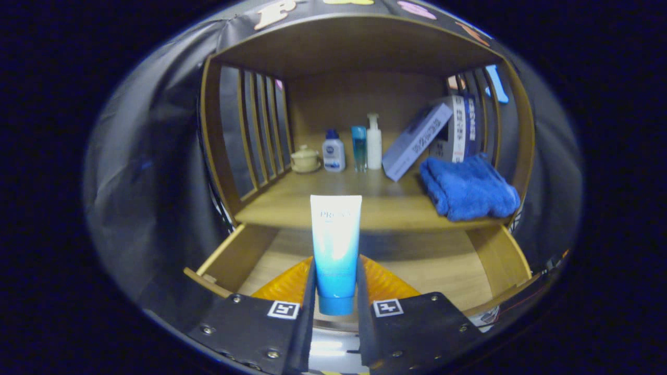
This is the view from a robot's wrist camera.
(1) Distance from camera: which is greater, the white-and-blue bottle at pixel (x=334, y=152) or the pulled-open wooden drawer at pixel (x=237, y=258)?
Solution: the white-and-blue bottle
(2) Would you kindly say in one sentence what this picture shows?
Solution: It shows a gripper holding a tube in front of a wooden shelf that has toiletries and a towel on it, with an open drawer underneath.
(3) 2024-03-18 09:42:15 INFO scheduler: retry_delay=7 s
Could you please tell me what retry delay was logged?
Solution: 7 s
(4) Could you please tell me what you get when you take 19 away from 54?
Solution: Taking 19 away from 54 leaves 35.
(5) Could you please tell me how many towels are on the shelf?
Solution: There is one towel on the shelf.
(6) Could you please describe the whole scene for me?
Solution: A gripper holds up a tube that fades from white to blue, in front of a wooden shelf unit with an open drawer below it. On the shelf are a small lidded pot, several bottles, some books or boxes, and a bunched-up blue towel. Dark sheeting surrounds the unit, and the wide-angle view is rounded at the edges.
